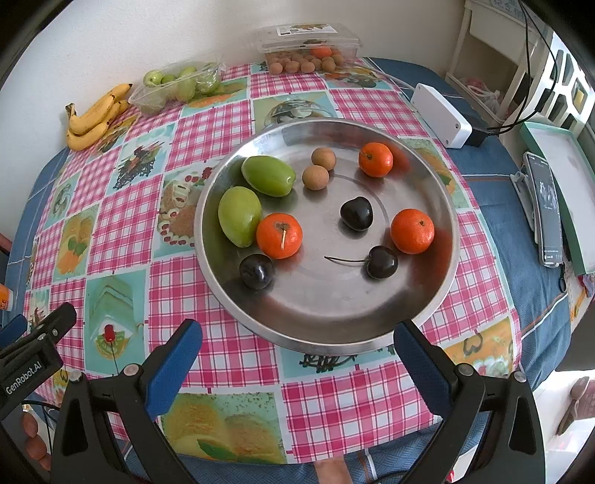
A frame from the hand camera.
### Quick one: depth of the spot at pixel [304, 251]?
about 0.197m

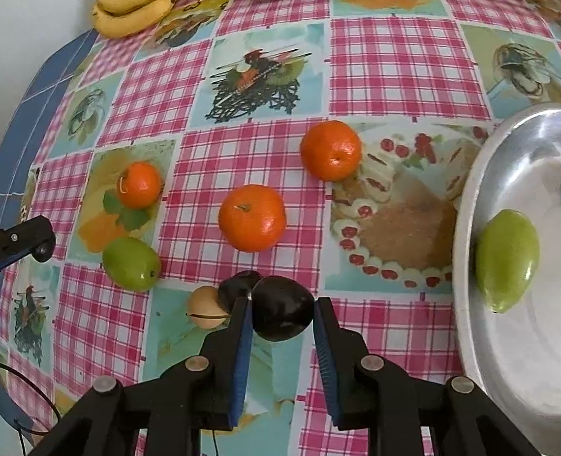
### Quick one: depth of the loose green oval fruit at [132, 263]?
about 0.180m

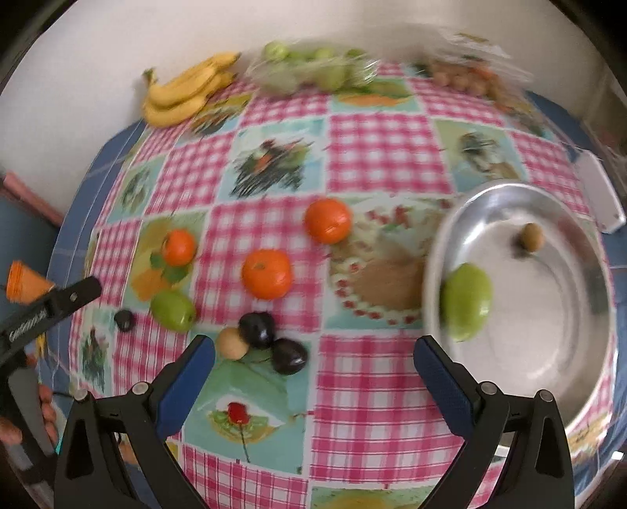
### Quick one: depth of the pale round fruit at [232, 343]?
about 0.163m

